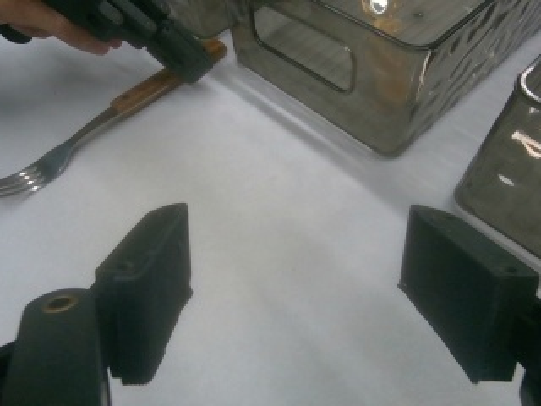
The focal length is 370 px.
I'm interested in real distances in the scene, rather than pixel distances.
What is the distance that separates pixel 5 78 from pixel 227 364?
30.0 cm

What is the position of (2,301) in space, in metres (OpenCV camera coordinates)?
(-0.145, 0.053, 0.194)

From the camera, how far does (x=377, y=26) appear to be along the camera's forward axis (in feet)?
0.940

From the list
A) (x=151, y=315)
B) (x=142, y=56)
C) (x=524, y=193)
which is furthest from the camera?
(x=142, y=56)

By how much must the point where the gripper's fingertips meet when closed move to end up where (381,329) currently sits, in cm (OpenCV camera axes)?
(4.5, 5.2, 5.8)

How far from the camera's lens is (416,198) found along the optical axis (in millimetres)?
205

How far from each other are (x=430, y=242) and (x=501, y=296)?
22 millimetres

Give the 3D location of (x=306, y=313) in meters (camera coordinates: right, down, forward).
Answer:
(0.017, 0.053, 0.177)

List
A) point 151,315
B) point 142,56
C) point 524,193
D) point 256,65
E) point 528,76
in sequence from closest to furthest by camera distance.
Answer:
point 151,315 < point 528,76 < point 524,193 < point 256,65 < point 142,56

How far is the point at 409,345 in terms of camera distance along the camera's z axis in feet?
0.543

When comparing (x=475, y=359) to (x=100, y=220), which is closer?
(x=475, y=359)

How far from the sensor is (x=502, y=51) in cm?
23.6

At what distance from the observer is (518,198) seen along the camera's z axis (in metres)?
0.164

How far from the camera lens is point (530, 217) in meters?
0.166

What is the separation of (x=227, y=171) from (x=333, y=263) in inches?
3.40

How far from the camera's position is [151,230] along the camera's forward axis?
8.3cm

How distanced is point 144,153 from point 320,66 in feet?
0.457

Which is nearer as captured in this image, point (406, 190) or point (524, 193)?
point (524, 193)

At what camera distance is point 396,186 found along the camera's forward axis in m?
0.210

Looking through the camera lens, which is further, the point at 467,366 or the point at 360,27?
the point at 360,27

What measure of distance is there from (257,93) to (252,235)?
0.113m

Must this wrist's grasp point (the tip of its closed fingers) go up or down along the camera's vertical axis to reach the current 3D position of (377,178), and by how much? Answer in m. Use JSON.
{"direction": "up", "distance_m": 0.021}

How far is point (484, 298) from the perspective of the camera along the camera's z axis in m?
0.071

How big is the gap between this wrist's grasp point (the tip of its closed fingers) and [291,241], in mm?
87

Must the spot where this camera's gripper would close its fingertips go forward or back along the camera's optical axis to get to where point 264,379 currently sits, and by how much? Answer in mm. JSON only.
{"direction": "forward", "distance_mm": 51}

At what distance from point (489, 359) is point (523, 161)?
0.110m

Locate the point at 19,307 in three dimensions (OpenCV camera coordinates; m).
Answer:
(-0.134, 0.055, 0.192)
